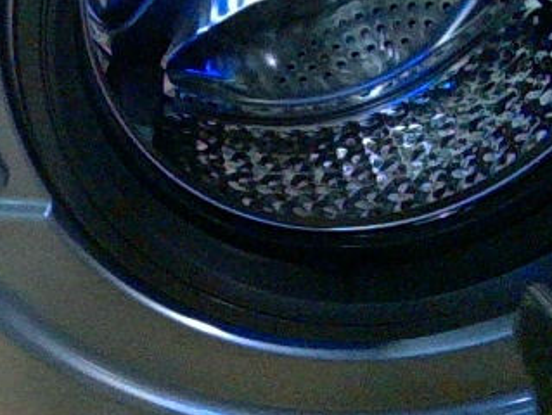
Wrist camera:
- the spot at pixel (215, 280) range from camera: 41.5 centimeters
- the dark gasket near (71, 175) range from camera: 34.8 centimeters
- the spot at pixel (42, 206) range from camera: 35.3 centimeters
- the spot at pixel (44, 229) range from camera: 35.8 centimeters
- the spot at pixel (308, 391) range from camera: 45.4 centimeters
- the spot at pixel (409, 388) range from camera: 46.1 centimeters
